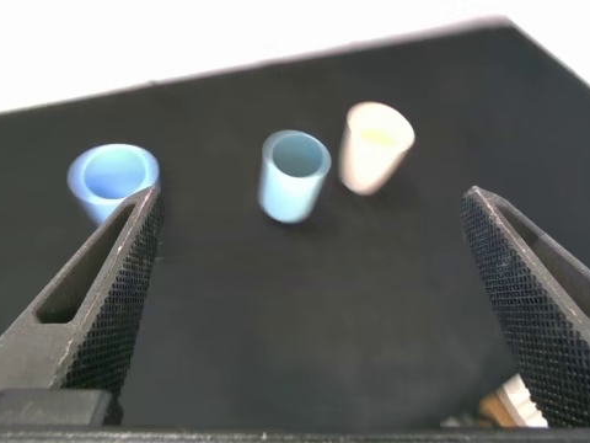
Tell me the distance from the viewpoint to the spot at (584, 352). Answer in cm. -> roughly 7.4 centimetres
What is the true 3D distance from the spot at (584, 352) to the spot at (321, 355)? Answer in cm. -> roughly 37.5 centimetres
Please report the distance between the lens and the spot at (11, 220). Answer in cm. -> roughly 45.8 centimetres
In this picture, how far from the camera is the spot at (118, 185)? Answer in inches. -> roughly 17.4 inches
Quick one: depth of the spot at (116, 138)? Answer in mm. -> roughly 540 millimetres
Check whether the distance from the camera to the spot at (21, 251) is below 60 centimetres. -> yep
